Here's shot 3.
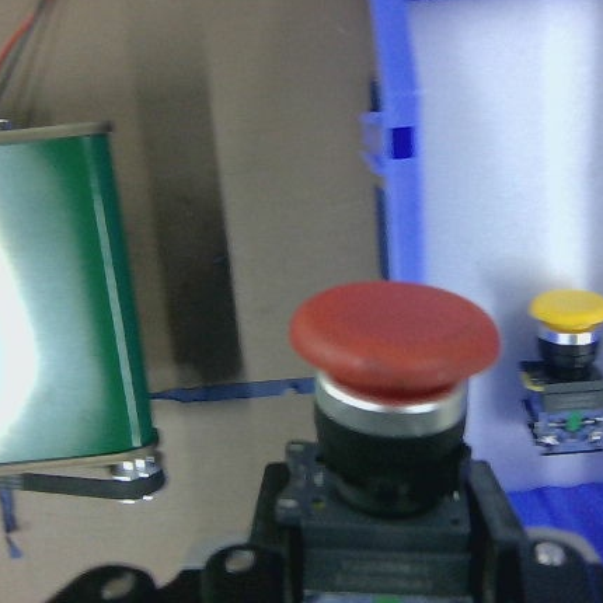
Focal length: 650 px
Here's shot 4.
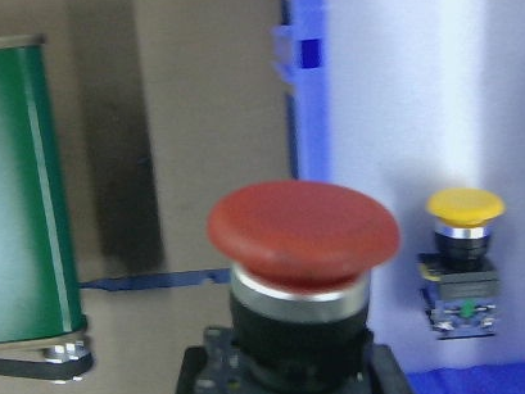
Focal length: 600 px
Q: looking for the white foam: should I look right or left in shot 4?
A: right
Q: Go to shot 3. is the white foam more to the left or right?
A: right
